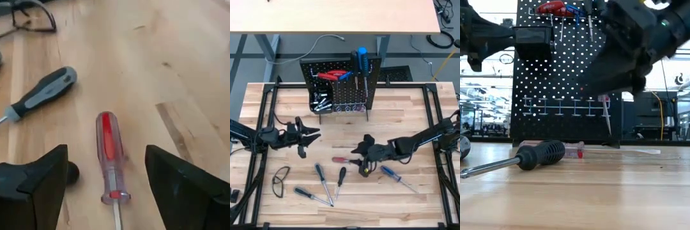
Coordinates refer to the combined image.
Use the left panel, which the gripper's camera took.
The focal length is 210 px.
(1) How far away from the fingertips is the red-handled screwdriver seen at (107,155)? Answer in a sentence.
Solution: Distance from the claw tips to the red-handled screwdriver seen at (107,155) is estimated at 8.3 centimetres.
